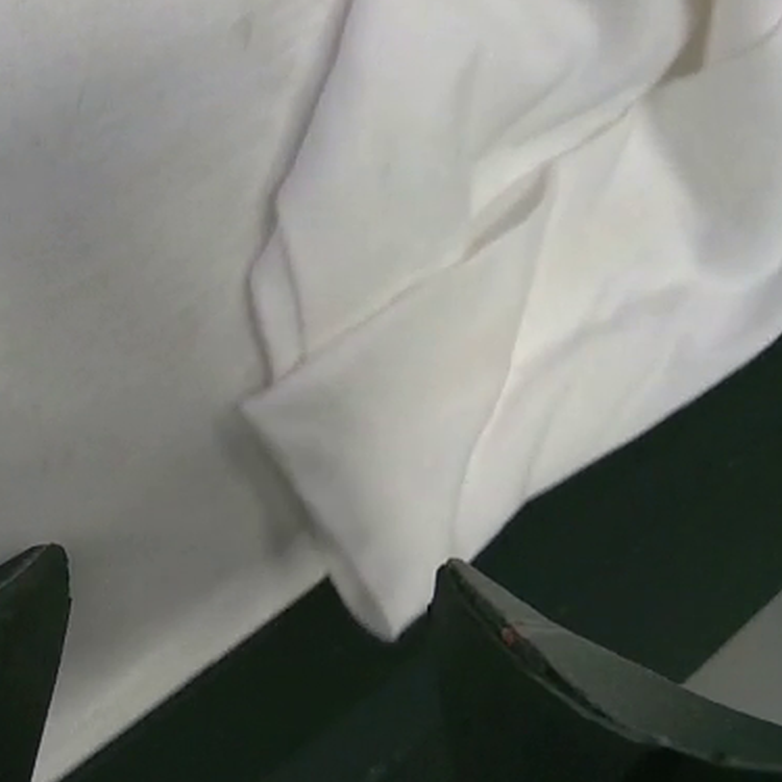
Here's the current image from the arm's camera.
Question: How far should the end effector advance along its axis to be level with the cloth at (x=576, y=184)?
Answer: 8.8 cm

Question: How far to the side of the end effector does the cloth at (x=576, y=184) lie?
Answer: 7.2 cm right

